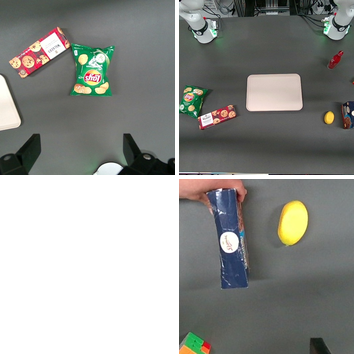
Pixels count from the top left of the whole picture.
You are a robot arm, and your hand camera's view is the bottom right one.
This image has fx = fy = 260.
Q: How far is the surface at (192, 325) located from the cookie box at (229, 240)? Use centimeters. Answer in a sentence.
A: The distance from the surface at (192, 325) to the cookie box at (229, 240) is 24 cm.
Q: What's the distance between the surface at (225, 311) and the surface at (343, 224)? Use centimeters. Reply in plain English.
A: Straight-line distance, the surface at (225, 311) to the surface at (343, 224): 31 cm.
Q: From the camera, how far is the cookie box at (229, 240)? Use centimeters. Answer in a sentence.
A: In camera coordinates, the cookie box at (229, 240) has a depth of 42 cm.
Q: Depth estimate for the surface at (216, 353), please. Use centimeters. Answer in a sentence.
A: The surface at (216, 353) appears at a camera distance of 58 cm.
